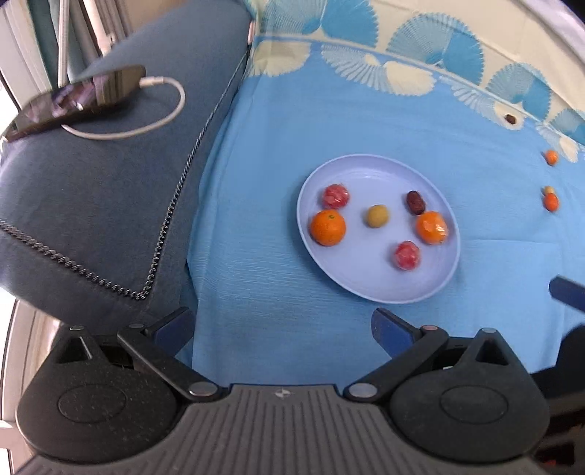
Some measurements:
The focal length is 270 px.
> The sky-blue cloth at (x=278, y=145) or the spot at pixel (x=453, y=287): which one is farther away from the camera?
the sky-blue cloth at (x=278, y=145)
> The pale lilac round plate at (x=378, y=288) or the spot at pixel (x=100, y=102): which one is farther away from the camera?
the pale lilac round plate at (x=378, y=288)
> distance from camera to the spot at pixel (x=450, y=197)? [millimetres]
approx. 341 millimetres
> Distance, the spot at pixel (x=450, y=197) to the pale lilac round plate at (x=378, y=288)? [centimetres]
approx. 19.7 centimetres
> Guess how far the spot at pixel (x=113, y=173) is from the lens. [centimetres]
approx. 18.4 centimetres
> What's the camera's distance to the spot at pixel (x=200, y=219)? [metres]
approx. 0.298 metres
